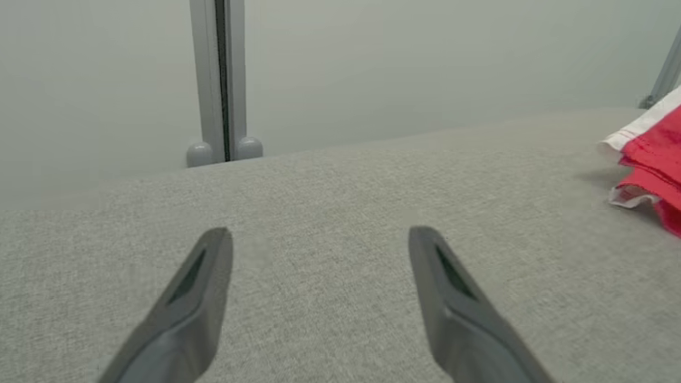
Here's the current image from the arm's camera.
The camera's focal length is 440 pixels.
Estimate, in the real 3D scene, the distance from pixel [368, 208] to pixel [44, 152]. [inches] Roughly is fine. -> 19
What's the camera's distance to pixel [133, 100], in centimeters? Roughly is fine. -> 56
